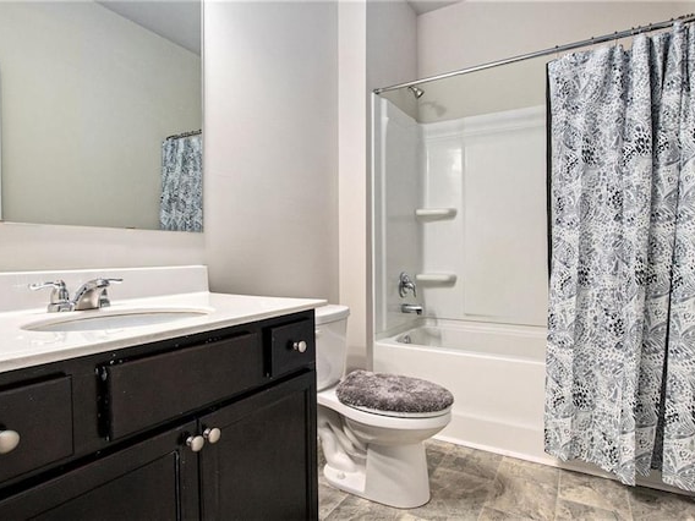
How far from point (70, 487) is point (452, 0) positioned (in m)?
3.25

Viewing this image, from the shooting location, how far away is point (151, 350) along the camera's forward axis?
0.80 meters

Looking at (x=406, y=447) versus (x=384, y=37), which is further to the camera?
(x=384, y=37)

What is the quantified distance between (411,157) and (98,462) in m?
2.51

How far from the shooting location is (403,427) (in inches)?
59.4

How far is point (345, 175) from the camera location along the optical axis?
2438mm

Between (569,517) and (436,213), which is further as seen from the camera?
(436,213)

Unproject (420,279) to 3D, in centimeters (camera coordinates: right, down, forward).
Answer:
(49, 13, 295)

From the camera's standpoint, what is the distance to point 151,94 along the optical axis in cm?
145

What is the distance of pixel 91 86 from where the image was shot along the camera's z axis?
127 cm

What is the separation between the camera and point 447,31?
9.70 ft

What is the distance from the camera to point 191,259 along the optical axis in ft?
5.16

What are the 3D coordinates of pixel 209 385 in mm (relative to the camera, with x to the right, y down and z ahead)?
(-291, 265, 906)

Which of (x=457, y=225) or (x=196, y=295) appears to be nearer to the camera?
(x=196, y=295)

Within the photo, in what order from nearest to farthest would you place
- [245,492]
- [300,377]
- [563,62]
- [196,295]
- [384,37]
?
[245,492], [300,377], [196,295], [563,62], [384,37]

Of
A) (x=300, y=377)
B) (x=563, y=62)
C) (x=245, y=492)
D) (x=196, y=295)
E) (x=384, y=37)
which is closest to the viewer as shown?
(x=245, y=492)

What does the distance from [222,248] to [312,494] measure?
37.0 inches

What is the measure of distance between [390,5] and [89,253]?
2296 mm

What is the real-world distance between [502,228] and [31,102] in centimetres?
247

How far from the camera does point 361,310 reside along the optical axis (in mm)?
2381

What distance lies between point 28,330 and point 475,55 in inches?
115

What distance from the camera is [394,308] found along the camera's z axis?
261 centimetres

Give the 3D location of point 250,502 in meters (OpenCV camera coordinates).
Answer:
(-0.23, 0.57, 1.02)
